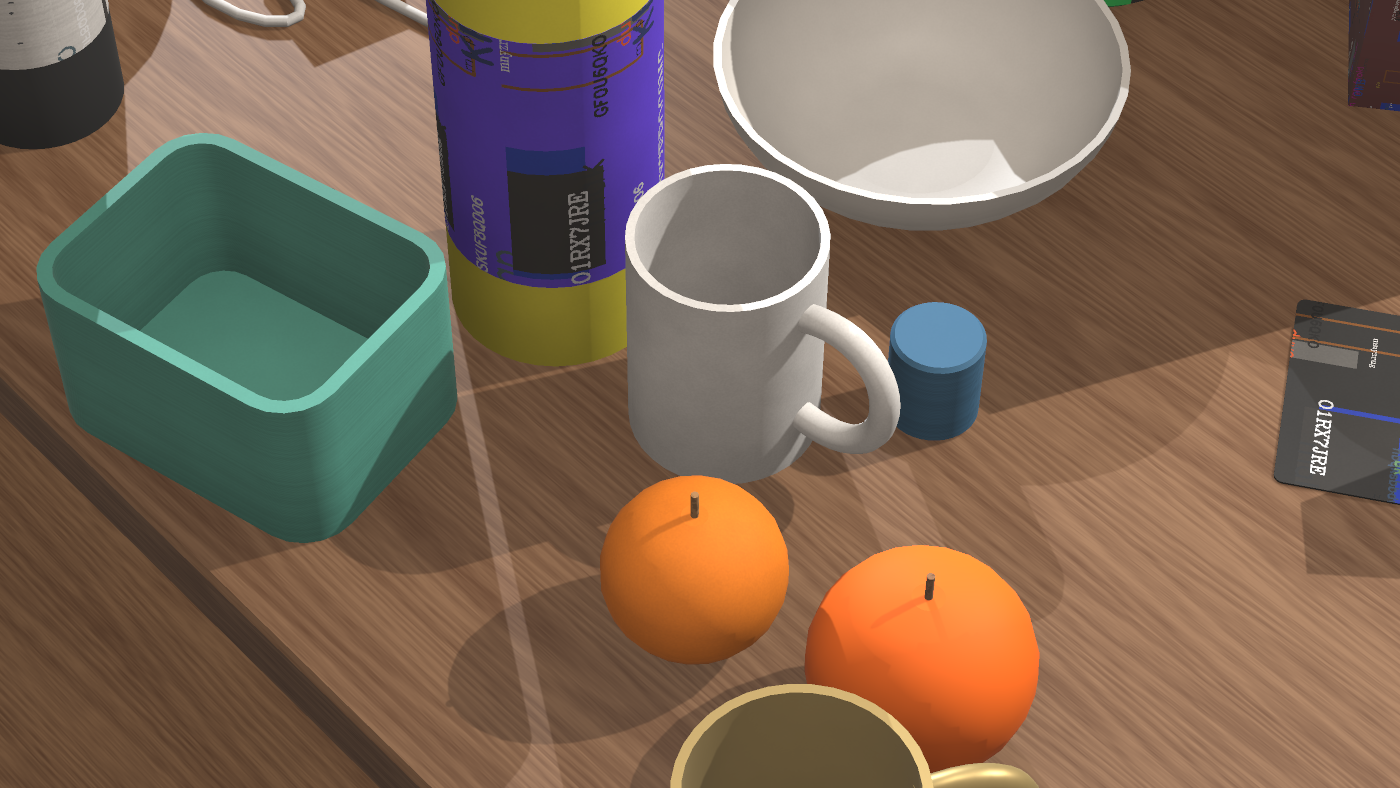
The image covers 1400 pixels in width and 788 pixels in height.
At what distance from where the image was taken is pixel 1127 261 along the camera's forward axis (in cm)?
102.6

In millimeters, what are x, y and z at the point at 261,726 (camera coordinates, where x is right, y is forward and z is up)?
(-250, 1625, -189)

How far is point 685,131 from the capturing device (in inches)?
42.08

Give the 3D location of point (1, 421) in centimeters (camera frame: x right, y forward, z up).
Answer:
(-43.4, 177.3, -1.7)

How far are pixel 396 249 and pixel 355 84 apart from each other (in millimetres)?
157

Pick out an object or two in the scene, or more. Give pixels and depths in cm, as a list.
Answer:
- cylinder (937, 369): 94.3 cm
- bin (258, 320): 100.1 cm

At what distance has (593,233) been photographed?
94.6cm

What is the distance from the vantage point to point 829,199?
3.268ft

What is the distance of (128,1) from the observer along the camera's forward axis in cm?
111.5

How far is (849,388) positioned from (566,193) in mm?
128

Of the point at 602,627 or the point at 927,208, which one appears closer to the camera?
the point at 602,627

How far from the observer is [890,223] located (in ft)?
3.280

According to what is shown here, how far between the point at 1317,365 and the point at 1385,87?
0.137 metres

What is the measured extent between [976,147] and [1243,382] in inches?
5.55

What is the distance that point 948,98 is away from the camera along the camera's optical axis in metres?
1.076

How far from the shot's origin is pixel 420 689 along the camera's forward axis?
902mm

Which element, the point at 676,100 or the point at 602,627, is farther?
the point at 676,100

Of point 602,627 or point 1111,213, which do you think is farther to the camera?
point 1111,213
